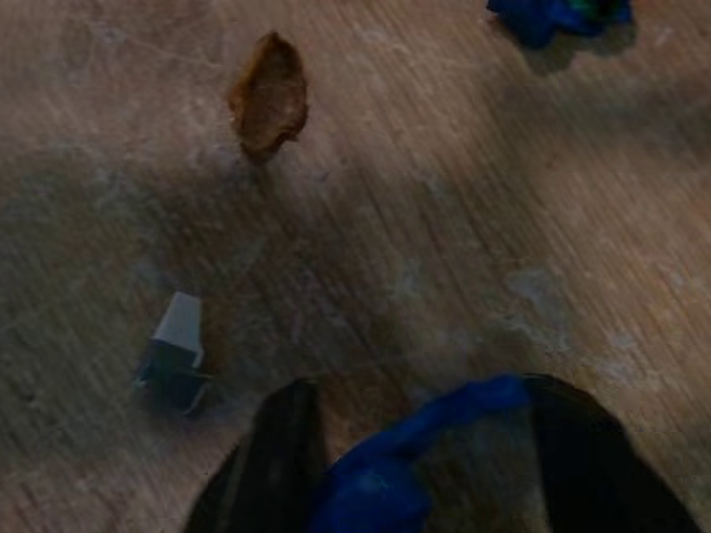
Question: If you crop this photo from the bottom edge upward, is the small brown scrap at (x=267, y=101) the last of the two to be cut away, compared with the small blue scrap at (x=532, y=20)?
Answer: No

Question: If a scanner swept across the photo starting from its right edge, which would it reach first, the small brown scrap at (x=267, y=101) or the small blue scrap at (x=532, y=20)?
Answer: The small blue scrap

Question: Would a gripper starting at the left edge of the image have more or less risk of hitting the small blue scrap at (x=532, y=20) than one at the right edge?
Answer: Less

